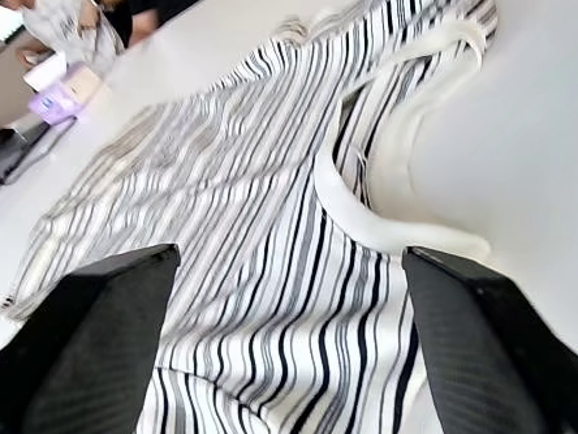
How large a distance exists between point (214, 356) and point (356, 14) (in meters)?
0.308

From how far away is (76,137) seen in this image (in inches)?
27.38

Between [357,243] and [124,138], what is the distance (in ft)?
1.392

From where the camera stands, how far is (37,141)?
2.855 feet

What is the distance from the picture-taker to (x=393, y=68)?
270mm

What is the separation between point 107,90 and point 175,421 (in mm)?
780

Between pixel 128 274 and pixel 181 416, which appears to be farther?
pixel 181 416

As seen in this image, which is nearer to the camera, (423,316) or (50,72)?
(423,316)

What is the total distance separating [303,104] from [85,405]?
0.923 ft

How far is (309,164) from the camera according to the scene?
25.5 cm

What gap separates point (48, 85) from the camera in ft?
2.746

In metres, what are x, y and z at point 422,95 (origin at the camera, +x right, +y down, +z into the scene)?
(0.080, -0.072, 0.239)

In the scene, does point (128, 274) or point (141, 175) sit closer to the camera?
point (128, 274)

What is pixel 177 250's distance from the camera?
0.103 metres

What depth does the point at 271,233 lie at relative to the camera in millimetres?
232

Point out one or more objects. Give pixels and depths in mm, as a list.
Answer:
- collar (384, 172): 217 mm

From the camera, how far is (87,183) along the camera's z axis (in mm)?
484

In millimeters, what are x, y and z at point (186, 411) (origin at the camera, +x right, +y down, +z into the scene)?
(-48, 92, 183)
